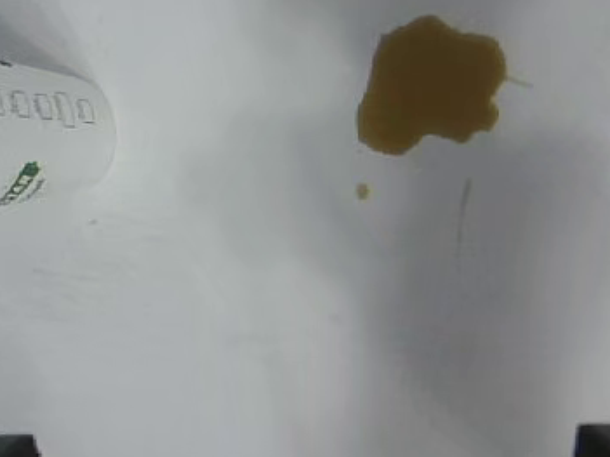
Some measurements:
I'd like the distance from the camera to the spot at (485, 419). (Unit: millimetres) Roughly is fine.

325 mm.

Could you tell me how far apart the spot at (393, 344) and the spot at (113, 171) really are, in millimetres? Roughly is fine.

159 mm.

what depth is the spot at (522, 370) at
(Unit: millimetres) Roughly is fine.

316 mm.

